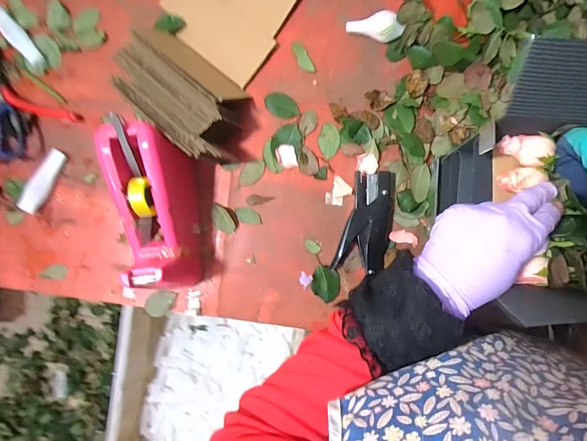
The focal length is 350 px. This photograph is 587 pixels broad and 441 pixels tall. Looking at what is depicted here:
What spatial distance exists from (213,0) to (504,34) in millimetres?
393

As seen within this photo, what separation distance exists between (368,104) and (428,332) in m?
0.34

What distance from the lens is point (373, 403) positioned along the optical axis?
0.23 metres

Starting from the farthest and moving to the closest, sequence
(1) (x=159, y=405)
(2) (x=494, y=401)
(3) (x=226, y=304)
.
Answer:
1. (1) (x=159, y=405)
2. (3) (x=226, y=304)
3. (2) (x=494, y=401)

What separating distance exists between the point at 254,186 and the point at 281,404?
0.29 metres

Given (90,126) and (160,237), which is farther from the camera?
(90,126)

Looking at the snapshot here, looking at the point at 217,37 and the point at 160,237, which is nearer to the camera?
the point at 160,237

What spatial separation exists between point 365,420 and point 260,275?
30.2 cm

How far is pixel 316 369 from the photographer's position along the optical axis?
0.998 ft

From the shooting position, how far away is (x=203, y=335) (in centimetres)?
112.6

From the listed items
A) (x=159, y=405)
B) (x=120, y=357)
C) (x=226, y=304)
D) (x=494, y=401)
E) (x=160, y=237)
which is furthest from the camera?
(x=159, y=405)

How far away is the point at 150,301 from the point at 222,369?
69.6 centimetres

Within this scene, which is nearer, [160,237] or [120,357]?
[160,237]

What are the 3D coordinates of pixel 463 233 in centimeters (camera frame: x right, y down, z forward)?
(14.5, 1.1, 28.4)

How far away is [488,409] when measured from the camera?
0.642 feet

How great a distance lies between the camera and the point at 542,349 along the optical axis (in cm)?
27.7

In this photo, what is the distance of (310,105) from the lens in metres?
0.50

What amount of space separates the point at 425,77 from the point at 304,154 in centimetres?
20.1

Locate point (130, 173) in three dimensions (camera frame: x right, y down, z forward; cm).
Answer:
(-18.9, -5.4, 43.8)

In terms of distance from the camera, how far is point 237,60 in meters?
0.51

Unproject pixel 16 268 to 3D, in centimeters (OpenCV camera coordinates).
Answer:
(-36.8, 6.6, 51.0)

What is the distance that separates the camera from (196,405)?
1.08 m

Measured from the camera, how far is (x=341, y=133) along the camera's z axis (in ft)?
1.62
